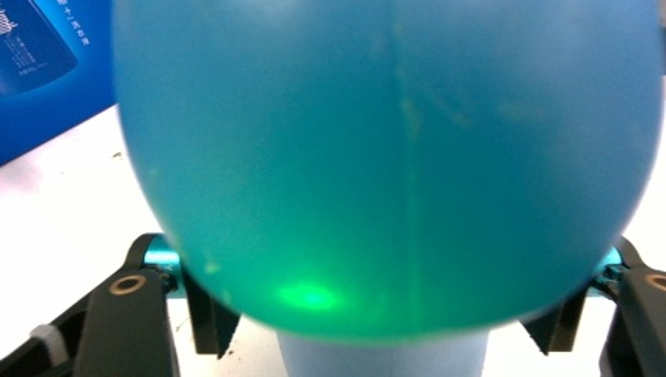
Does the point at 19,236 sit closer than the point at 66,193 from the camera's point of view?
Yes

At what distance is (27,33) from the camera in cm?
28.5

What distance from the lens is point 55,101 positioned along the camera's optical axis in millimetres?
314

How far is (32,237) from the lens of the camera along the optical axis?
228mm

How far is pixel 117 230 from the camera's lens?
0.741 ft

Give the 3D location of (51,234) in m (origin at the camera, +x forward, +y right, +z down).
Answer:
(0.229, -0.190, 0.032)

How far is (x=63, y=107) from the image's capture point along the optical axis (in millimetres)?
322

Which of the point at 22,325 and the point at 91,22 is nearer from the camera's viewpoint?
the point at 22,325

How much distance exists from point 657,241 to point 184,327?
0.252m

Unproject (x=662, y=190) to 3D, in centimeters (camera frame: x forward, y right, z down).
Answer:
(20.5, 19.9, 0.2)

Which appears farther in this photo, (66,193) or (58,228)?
(66,193)

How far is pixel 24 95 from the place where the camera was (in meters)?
0.294

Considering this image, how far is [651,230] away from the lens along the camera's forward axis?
187mm

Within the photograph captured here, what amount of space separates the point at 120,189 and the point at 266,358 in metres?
0.180

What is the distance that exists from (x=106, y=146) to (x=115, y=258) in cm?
13.9

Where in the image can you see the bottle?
[385, 157]

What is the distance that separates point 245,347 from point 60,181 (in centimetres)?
22.2

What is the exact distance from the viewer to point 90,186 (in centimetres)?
26.3
